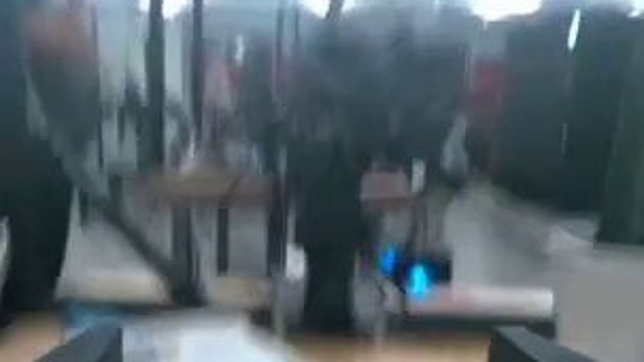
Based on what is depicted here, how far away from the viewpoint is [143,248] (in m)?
0.754

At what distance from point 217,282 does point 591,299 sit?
1.661 feet

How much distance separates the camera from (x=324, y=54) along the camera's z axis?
0.610 meters

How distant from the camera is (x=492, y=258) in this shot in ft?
14.877

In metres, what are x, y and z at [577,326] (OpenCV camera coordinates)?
(0.220, 0.127, 0.612)

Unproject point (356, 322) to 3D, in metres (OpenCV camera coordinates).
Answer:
(0.036, 0.156, 0.756)

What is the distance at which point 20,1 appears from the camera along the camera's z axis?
28.60 inches

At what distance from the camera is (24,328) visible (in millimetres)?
733

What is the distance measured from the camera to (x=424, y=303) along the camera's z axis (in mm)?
841

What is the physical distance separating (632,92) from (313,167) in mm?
296

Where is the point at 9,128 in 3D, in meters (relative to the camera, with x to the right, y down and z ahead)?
(-0.346, -0.058, 0.736)

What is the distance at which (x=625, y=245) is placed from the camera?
61.0cm

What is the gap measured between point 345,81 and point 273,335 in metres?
0.300

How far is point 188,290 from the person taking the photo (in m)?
0.763

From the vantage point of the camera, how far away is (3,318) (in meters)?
0.735
